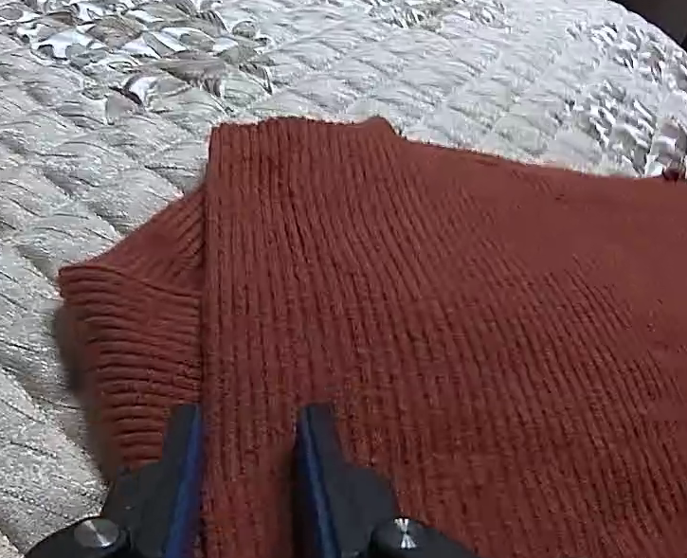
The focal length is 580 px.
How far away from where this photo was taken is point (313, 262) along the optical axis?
0.550 feet

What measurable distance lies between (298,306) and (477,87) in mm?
225

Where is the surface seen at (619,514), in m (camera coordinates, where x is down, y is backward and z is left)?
(0.061, -0.133, -0.075)

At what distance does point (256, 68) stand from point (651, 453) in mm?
241

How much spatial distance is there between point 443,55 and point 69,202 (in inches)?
9.90

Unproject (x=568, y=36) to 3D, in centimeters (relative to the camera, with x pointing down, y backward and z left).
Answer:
(-20.7, -45.4, -20.4)

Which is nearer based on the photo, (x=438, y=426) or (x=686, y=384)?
(x=438, y=426)

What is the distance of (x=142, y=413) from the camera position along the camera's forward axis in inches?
4.99

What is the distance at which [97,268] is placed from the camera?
0.149 metres

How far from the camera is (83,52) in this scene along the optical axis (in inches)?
10.14

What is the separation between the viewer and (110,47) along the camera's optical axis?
26.5 centimetres

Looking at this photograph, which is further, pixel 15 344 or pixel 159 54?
pixel 159 54

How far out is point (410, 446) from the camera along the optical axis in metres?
0.137

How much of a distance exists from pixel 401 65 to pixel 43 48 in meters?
0.195

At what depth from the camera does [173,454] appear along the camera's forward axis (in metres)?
0.100

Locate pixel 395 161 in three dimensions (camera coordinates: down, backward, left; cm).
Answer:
(-4.4, -21.8, -2.0)

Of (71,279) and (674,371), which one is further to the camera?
(674,371)

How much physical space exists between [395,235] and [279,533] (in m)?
0.105

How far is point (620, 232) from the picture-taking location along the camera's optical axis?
0.766ft

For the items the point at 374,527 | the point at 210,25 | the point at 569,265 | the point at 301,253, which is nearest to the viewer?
the point at 374,527

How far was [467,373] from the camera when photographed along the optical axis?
0.155 m

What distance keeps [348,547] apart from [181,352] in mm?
73

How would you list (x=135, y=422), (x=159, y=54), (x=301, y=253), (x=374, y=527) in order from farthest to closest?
(x=159, y=54), (x=301, y=253), (x=135, y=422), (x=374, y=527)
